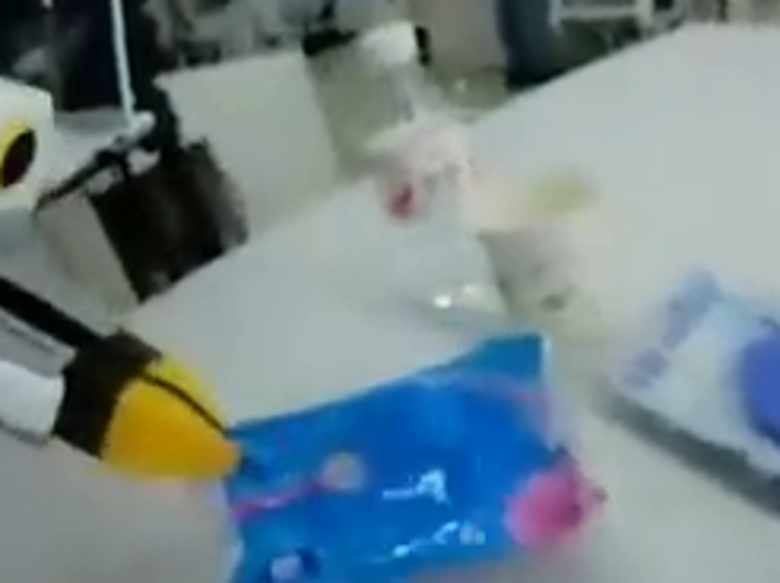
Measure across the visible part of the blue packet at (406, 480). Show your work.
Actual size ≈ 12.2 cm
Edge pixels: (238, 537), (557, 430)
Apparent size = √((557 - 238)² + (537 - 430)²) = 336 px
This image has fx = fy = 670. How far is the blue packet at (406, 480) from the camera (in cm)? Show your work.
Distance = focal length · actual size / apparent size = 670 · 12.2 / 336 = 24.3 cm
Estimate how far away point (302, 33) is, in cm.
466.3
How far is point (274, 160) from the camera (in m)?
1.997
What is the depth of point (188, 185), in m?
0.846
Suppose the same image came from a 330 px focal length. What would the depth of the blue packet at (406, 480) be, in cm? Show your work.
Distance = focal length · actual size / apparent size = 330 · 12.2 / 336 = 12.0 cm
